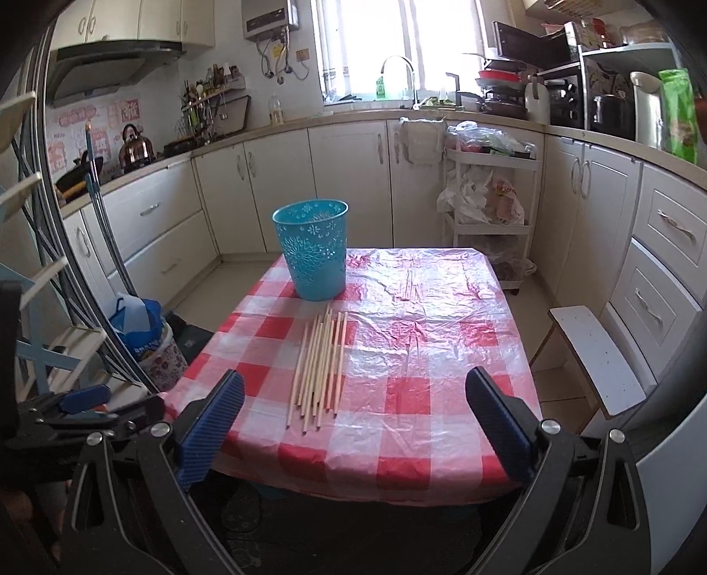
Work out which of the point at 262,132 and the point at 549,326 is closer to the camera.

the point at 549,326

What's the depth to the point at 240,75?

~51.3 in

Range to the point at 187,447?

~2.5 in

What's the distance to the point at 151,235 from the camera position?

~41.6 in

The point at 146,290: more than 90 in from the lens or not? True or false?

false

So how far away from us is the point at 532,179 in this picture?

~36.3 in

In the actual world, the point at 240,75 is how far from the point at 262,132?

~32.5 in

